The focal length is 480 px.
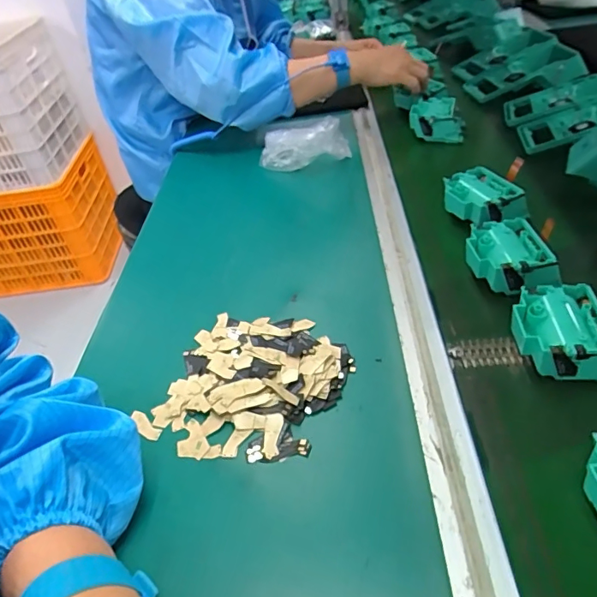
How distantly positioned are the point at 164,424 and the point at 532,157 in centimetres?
61.6

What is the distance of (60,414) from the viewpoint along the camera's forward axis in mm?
299

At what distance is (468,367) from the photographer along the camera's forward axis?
1.297 feet

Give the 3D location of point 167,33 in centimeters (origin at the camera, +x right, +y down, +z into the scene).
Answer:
(-19.2, -38.9, 71.3)

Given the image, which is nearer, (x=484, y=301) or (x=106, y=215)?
(x=484, y=301)

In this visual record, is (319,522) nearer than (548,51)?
Yes

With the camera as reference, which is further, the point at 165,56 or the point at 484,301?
the point at 165,56

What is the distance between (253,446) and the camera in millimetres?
360

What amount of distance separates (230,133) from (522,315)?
56.0cm

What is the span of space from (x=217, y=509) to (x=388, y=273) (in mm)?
286

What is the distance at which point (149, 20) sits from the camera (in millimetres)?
719

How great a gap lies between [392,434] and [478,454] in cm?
6.1

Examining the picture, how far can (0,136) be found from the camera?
1.435m

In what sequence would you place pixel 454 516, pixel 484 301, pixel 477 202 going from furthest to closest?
pixel 477 202, pixel 484 301, pixel 454 516

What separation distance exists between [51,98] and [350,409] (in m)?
1.644

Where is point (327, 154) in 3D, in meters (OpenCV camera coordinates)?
(0.043, -0.210, 0.700)

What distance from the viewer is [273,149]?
70.6 cm

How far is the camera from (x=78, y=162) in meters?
1.755

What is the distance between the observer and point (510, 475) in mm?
320

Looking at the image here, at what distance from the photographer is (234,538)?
0.319 metres

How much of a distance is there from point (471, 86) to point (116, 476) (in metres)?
0.877

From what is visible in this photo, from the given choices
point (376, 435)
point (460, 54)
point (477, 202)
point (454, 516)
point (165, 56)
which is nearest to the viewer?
point (454, 516)

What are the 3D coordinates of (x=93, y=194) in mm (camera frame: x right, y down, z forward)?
(-758, -386, 1788)
